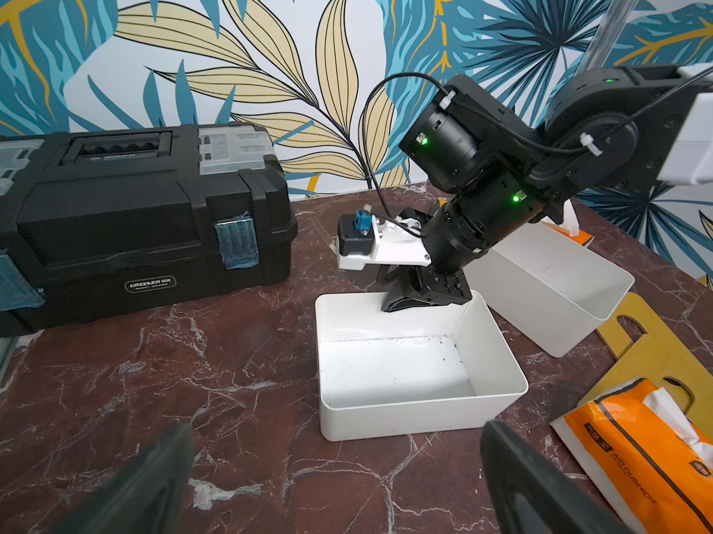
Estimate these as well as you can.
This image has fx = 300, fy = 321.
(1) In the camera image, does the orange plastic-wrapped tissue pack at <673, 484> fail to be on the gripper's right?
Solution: no
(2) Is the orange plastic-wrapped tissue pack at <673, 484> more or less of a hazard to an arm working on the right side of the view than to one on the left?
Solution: more
